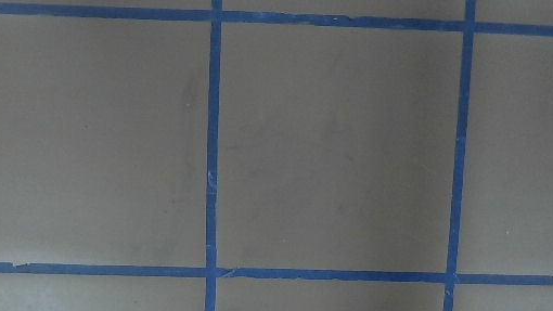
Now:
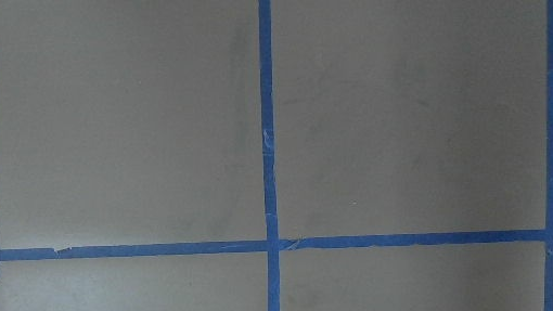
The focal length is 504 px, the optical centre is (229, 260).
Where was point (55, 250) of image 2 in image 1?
[14, 265]
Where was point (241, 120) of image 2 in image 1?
[189, 161]
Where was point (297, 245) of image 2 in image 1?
[233, 273]
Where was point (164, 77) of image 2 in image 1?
[121, 117]
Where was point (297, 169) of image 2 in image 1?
[236, 207]
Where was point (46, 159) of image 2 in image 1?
[9, 183]
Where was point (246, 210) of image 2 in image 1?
[189, 240]
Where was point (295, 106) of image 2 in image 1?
[237, 152]
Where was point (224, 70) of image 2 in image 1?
[176, 115]
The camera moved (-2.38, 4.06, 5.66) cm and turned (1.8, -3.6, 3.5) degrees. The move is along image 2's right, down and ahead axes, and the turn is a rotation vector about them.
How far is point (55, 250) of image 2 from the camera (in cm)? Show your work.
Same point in image 1: (14, 265)
Lens distortion: small
Without the rotation = (14, 265) rotated by (-1.8, 3.6, -3.5) degrees = (51, 292)
Shift in y = 292 − 250 = 42 px
Pixels from centre = 292 − 260 = 32 px
Depth = (focal length × move down − pixels from centre × move ahead) / shift = (504 × 4.06 − 32 × 5.66) / 42 = (2046.24 − 181.12) / 42 = 1865.12 / 42 = 44.4 cm
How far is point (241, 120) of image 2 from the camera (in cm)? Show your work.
Same point in image 1: (189, 161)
Lens distortion: small
Without the rotation = (189, 161) rotated by (-1.8, 3.6, -3.5) degrees = (215, 179)
Shift in y = 179 − 120 = 59 px
Pixels from centre = 179 − 260 = -81 px
Depth = (focal length × move down − pixels from centre × move ahead) / shift = (504 × 4.06 − (-81) × 5.66) / 59 = (2046.24 − (-458.46)) / 59 = 2504.7 / 59 = 42.5 cm
